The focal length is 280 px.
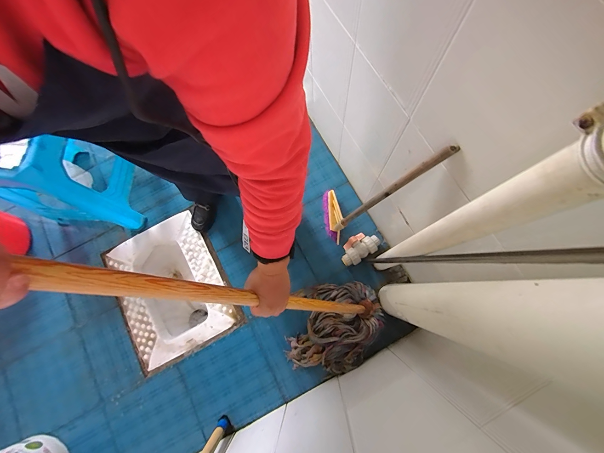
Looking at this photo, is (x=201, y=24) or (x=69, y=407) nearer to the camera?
(x=201, y=24)

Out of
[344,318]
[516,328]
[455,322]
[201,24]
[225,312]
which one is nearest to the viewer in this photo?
[201,24]

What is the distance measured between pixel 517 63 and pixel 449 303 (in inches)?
15.25

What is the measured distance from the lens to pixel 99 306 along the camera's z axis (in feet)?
3.560

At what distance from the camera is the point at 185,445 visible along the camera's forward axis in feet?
3.151

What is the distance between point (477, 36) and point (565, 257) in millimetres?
366

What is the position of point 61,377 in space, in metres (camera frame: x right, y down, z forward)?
(-0.884, 0.556, 1.041)

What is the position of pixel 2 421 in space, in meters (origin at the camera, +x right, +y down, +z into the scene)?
(-1.070, 0.696, 1.011)

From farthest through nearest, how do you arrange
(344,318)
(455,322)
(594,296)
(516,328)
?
(344,318) > (455,322) > (516,328) > (594,296)

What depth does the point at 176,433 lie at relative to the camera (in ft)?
3.208

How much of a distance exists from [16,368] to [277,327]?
3.230 ft

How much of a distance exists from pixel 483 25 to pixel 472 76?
99mm

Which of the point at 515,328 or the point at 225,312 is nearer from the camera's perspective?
the point at 515,328

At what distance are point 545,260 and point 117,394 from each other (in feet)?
4.267

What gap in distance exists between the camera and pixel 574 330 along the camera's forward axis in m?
0.249

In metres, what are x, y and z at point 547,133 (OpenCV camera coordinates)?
(0.404, -0.152, 0.466)

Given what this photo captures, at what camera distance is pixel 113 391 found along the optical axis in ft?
3.358

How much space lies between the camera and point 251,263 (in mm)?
1071

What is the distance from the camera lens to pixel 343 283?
1.043m

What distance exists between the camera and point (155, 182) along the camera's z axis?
1180mm

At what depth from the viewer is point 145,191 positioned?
1.181 metres

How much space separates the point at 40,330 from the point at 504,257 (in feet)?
4.906

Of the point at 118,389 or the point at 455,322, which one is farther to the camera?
the point at 118,389
